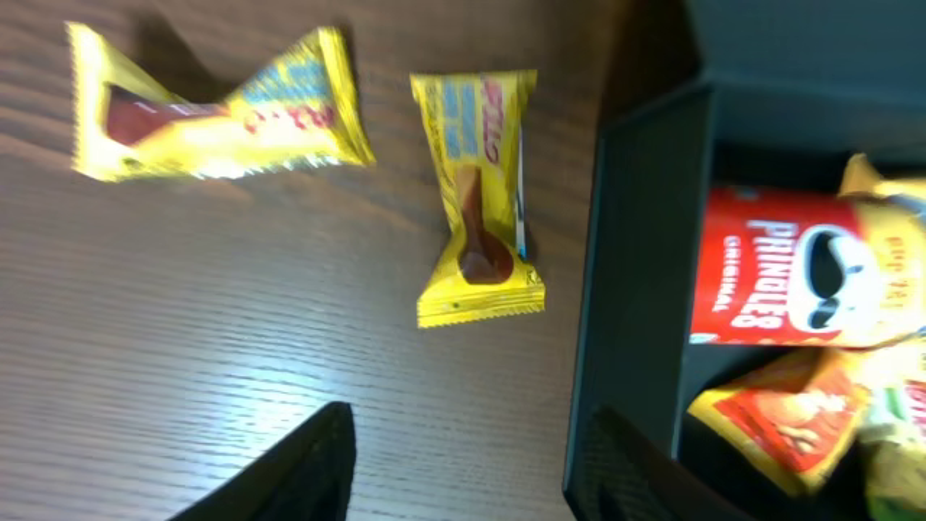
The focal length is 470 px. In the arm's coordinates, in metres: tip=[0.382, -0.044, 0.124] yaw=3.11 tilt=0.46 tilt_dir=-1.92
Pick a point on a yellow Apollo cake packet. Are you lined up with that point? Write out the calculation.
Yellow Apollo cake packet: at (483, 284)
Spot straight below the gripper: (421, 328)
Offset right in the picture ≈ 0.023 m
Offset up in the picture ≈ 0.023 m
Picture right, in the arm's axes = (cos(yaw), sin(yaw)) = (cos(3.11), sin(3.11)) = (-1.000, 0.032)
Picture up, in the arm's axes = (-sin(yaw), cos(yaw)) = (-0.032, -1.000)
Move = offset right · picture right + offset up · picture up = 0.023 · (-1.000, 0.032) + 0.023 · (-0.032, -1.000) = (-0.024, -0.022) m
Goal = tip + move = (0.382, -0.044) + (-0.024, -0.022) = (0.358, -0.066) m
Length of the move = √((-0.024)² + (-0.022)²) = 0.033 m
Lined up (within 0.02 m)? 0.033 ≥ 0.02, so no
